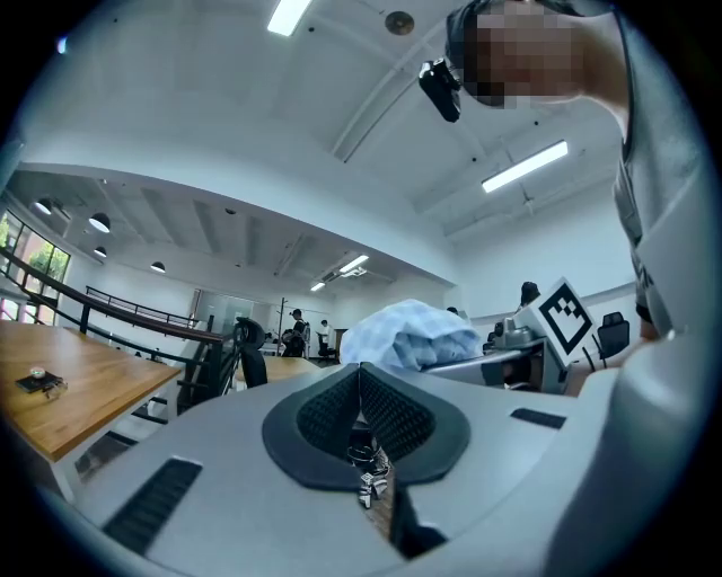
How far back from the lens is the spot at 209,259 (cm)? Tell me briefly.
In this image, the depth of the spot at 209,259 is roughly 486.8 centimetres.
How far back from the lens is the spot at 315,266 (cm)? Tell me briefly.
In this image, the depth of the spot at 315,266 is roughly 571.2 centimetres.
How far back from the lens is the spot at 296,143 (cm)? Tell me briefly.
In this image, the depth of the spot at 296,143 is roughly 169.1 centimetres.
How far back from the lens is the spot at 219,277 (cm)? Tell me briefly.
In this image, the depth of the spot at 219,277 is roughly 500.5 centimetres.
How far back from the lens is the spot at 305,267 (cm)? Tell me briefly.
In this image, the depth of the spot at 305,267 is roughly 582.5 centimetres.
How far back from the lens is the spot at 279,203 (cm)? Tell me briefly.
In this image, the depth of the spot at 279,203 is roughly 143.7 centimetres.
